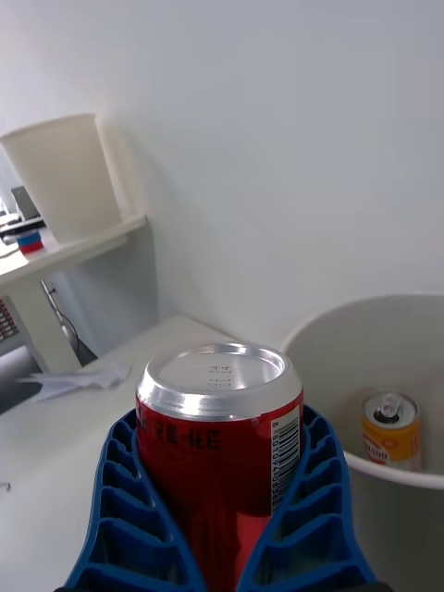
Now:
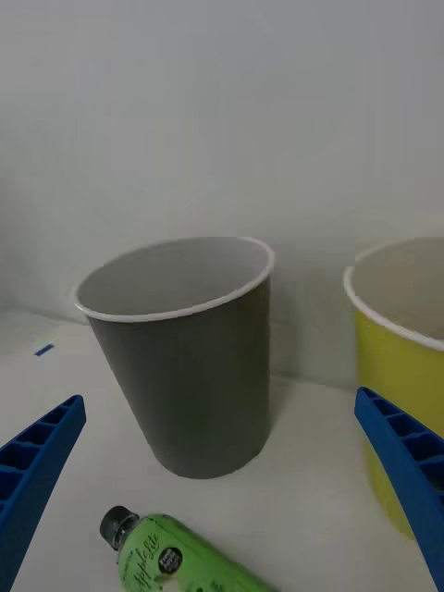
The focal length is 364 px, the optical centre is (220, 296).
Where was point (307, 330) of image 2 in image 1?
out of view
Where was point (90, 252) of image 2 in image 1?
[269, 285]
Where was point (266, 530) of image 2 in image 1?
out of view
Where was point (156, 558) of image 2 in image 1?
out of view
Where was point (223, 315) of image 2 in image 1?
out of view
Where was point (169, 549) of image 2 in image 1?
out of view
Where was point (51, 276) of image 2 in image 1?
[223, 300]
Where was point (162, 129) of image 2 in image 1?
[392, 157]
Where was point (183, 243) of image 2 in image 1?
[412, 313]
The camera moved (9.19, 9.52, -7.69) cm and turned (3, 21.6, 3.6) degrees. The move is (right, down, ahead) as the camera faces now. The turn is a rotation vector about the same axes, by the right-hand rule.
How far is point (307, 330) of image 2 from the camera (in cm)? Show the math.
In image 1: out of view, so can't triangulate
Estimated depth ≈ 49.0 cm
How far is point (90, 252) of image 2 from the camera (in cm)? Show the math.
In image 1: (269, 285)
Lens distortion: small
With the camera's turn undone = (269, 285) rotated by (-3, -21.6, -3.6) degrees = (130, 306)
Disparity in y = 306 − 252 = 54 px
Pixels from centre = 306 − 296 = 10 px
Depth = (focal length × move down − pixels from centre × move ahead) / disparity = (364 × 9.52 − 10 × (-7.69)) / 54 = (3465.28 − (-76.9)) / 54 = 3542.18 / 54 = 65.6 cm
